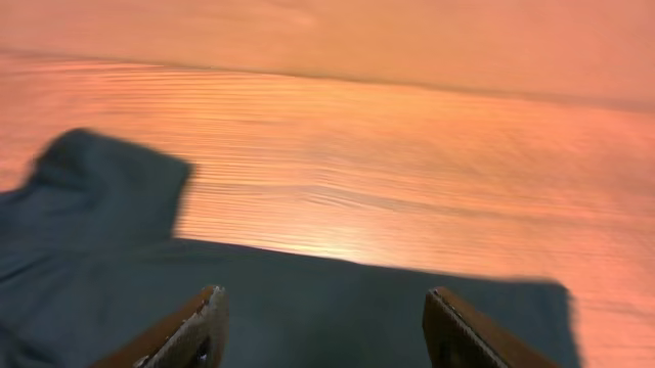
Along the viewing direction, how far away is the dark fabric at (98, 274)? Answer: 29.9 cm
left/right distance from the fingertips to the dark fabric Answer: 20.6 cm to the left
